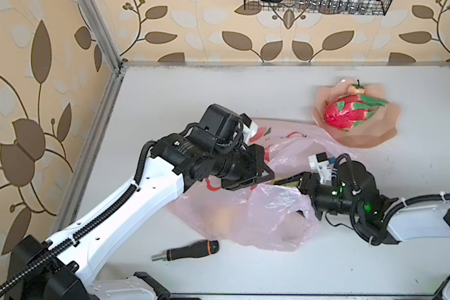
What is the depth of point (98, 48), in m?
1.17
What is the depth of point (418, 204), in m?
0.60
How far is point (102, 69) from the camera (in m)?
1.19
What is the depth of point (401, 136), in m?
1.06
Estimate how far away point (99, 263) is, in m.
0.44
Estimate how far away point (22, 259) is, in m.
0.41
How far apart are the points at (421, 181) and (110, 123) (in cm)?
90.8
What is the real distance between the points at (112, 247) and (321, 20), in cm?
88.3
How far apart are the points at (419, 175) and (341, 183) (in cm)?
38.5
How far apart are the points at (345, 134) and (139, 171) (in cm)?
65.7
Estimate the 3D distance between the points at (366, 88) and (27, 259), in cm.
92.0
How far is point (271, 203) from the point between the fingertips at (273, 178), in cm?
6.5
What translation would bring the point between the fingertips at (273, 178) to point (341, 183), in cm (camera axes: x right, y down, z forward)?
13.1, -0.5, -6.4
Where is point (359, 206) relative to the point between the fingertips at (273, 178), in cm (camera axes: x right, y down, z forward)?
16.5, 4.0, -6.2
